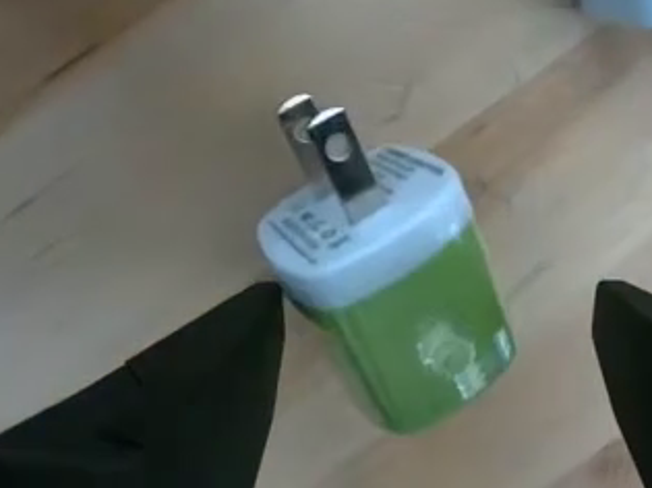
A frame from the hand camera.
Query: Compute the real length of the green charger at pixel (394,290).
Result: 5.1cm or so.
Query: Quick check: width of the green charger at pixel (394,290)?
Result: 2.7cm, roughly.
